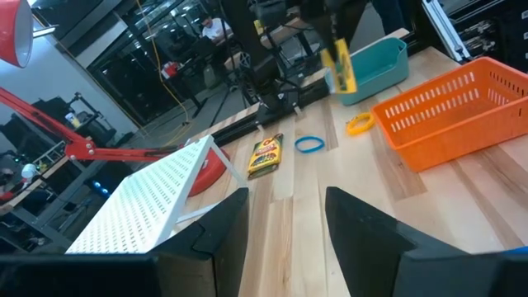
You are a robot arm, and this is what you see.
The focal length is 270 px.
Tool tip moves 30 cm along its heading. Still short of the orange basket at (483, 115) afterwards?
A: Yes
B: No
B: No
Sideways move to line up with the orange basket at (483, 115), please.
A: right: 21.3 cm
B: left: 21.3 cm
A: right: 21.3 cm
